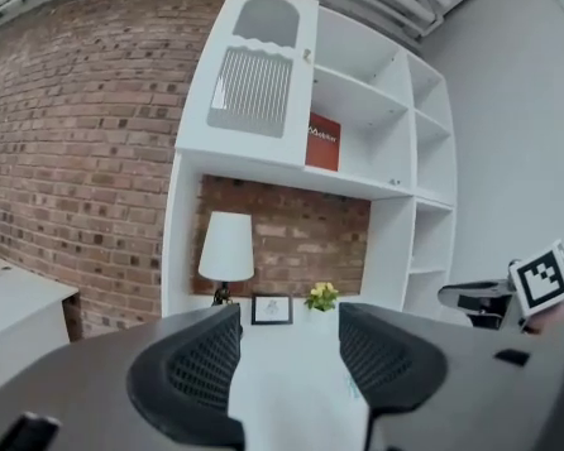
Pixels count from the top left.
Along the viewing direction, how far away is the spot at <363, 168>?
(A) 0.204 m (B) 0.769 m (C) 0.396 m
(B) 0.769 m
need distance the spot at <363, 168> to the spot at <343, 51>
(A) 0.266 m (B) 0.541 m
(B) 0.541 m
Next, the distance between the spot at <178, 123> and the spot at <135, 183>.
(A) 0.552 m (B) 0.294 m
(B) 0.294 m
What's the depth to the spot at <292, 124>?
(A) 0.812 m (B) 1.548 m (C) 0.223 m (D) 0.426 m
(D) 0.426 m
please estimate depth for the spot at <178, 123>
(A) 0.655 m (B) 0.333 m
(A) 0.655 m
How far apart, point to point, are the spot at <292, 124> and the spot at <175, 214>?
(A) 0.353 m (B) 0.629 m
(A) 0.353 m
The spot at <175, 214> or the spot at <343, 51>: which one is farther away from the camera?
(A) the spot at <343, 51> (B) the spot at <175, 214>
(A) the spot at <343, 51>
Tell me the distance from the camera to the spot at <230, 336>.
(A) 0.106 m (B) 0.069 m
(A) 0.106 m
